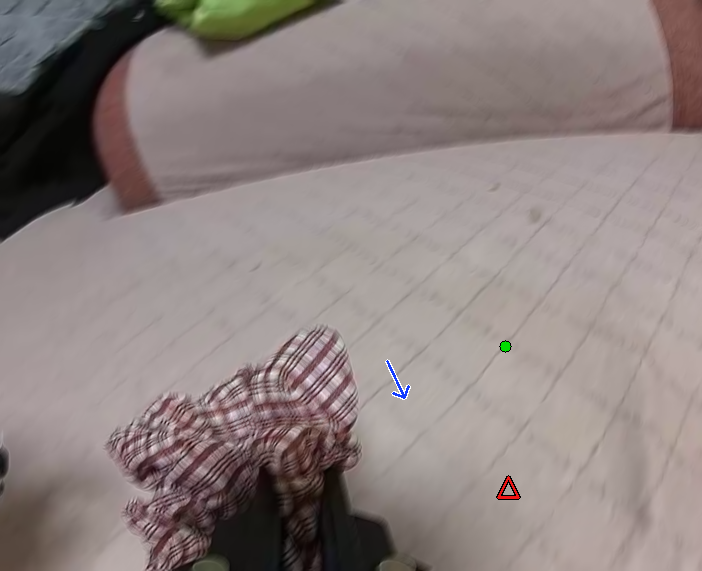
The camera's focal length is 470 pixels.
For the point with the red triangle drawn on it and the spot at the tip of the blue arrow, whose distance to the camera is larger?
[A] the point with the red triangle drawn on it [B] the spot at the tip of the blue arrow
B

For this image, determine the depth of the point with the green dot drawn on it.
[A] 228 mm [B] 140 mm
A

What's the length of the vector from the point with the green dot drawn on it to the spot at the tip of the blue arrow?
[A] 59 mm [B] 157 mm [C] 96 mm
A

